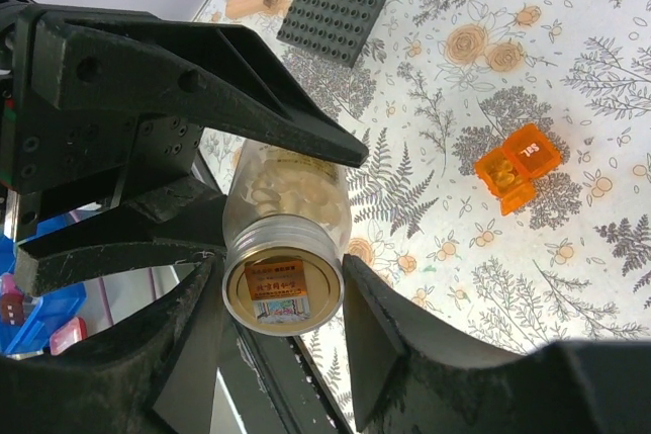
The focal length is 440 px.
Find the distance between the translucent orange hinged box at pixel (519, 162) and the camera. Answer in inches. Around 14.2 inches.
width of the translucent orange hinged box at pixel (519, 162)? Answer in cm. Around 4.3 centimeters.
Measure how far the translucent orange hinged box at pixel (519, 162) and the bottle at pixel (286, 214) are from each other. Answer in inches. Around 11.4 inches.
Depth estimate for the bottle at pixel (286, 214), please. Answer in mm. Around 148 millimeters.
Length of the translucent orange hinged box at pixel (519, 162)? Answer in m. Around 0.060 meters.
